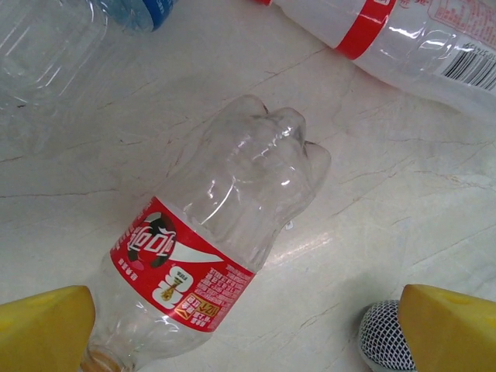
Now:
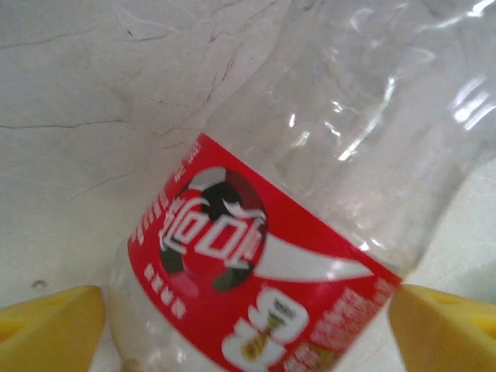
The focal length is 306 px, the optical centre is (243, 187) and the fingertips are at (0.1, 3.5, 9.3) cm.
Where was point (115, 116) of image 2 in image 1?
[111, 187]
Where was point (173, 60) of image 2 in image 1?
[146, 154]
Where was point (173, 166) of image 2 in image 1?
[138, 212]
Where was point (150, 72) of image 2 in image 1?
[132, 161]
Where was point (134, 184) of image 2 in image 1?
[120, 227]
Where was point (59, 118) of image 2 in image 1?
[77, 189]
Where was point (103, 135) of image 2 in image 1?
[103, 198]
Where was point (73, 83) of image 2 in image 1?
[87, 169]
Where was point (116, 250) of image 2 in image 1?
[102, 258]
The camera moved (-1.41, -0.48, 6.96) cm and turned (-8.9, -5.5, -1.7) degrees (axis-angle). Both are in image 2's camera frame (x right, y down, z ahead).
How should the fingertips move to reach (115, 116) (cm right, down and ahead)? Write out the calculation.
Match in image 1: (111, 187)
Lens distortion: small
With the camera's turn undone = (111, 187) rotated by (8.9, 5.5, 1.7) degrees = (144, 136)
Parallax in x = 144 - 115 = 29 px
Pixels from centre = 144 - 243 = -99 px
Depth = (focal length * move right - pixels from centre * move ahead) / parallax = (306 * (-1.41) - (-99) * 6.96) / 29 = (-431.46 - (-689.04)) / 29 = 257.58 / 29 = 8.9 cm
Right of the camera = (x - centre x) * depth / focal length = (115 - 243) * 8.9 / 306 = -3.7 cm
Down from the camera = (y - centre y) * depth / focal length = (116 - 187) * 8.9 / 306 = -2.1 cm
Offset = (right, down, depth) - fingertips = (-3.7, -2.1, 8.9) - (0.1, 3.5, 9.3) = (-3.8, -5.6, -0.4) cm
Is that point where the fingertips would close? no
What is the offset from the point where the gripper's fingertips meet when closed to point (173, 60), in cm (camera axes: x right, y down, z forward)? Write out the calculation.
Match in image 1: (146, 154)
Lens distortion: small
With the camera's turn undone = (146, 154) rotated by (8.9, 5.5, 1.7) degrees = (177, 104)
Parallax in y = 104 - 60 = 44 px
Pixels from centre = 104 - 187 = -83 px
Depth = (focal length * move down - pixels from centre * move ahead) / parallax = (306 * (-0.48) - (-83) * 6.96) / 44 = (-146.88 - (-577.68)) / 44 = 430.8 / 44 = 9.8 cm
Right of the camera = (x - centre x) * depth / focal length = (173 - 243) * 9.8 / 306 = -2.2 cm
Down from the camera = (y - centre y) * depth / focal length = (60 - 187) * 9.8 / 306 = -4.1 cm
Offset = (right, down, depth) - fingertips = (-2.2, -4.1, 9.8) - (0.1, 3.5, 9.3) = (-2.3, -7.6, 0.5) cm
Is that point where the fingertips would close? no
